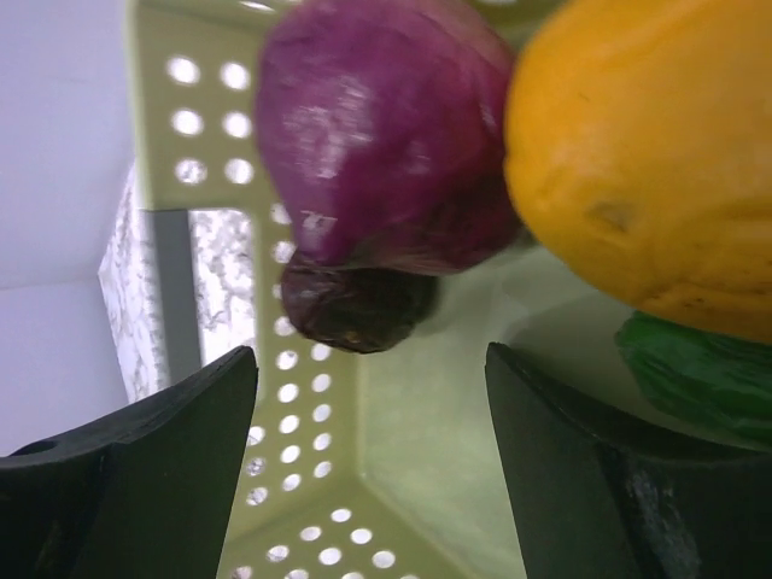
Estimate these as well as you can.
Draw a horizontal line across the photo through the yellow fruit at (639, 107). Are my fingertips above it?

no

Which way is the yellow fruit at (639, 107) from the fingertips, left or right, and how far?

right by 1.4 inches

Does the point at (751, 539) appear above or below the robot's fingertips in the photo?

below

